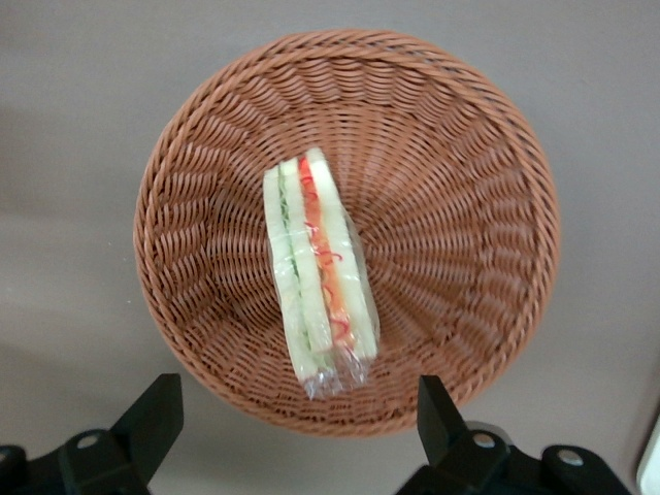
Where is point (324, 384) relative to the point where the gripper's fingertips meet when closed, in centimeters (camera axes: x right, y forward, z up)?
(0.8, 5.2, -1.8)

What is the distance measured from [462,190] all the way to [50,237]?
33.8cm

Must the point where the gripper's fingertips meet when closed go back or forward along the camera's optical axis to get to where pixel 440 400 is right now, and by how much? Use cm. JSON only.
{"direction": "back", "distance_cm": 3.9}

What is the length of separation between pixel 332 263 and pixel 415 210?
9.7 cm

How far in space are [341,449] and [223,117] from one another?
12.53 inches

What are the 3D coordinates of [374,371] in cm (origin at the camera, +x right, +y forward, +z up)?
(3.6, 34.4, -10.2)

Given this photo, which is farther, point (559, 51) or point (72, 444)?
point (559, 51)

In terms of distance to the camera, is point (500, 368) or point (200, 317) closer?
point (500, 368)

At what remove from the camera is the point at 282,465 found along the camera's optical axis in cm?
39.5

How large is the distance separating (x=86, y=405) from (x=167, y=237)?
21.5 cm

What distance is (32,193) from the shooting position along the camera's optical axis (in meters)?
0.322

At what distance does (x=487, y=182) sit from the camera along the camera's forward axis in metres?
0.291

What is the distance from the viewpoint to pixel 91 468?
0.093 meters

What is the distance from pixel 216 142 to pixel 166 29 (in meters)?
0.093

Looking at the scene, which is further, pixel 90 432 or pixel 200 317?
pixel 200 317

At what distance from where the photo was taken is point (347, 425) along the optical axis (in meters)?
0.317

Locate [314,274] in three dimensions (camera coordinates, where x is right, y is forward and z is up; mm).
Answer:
(-11, 236, -13)

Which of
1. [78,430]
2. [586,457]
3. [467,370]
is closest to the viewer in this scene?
[586,457]

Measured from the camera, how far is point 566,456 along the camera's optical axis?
0.095 m

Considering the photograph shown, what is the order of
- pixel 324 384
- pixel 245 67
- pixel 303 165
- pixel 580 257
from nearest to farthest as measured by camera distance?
pixel 324 384 → pixel 245 67 → pixel 303 165 → pixel 580 257

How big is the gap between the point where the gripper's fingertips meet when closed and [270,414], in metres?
0.171

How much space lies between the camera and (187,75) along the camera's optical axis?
295mm

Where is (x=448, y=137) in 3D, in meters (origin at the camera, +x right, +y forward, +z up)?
(0.084, 0.292, 0.084)

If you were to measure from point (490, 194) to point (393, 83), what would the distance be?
0.107 m

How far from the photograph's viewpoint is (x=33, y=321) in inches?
13.95

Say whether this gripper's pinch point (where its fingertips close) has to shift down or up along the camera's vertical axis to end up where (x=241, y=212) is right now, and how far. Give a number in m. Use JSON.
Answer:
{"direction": "up", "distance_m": 0.083}

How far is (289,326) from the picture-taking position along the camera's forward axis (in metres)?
0.227
